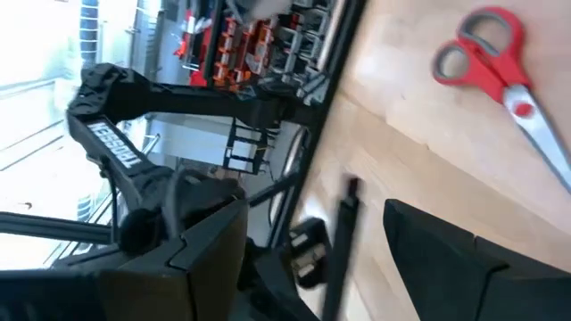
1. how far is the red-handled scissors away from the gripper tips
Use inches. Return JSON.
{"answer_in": 8.1}
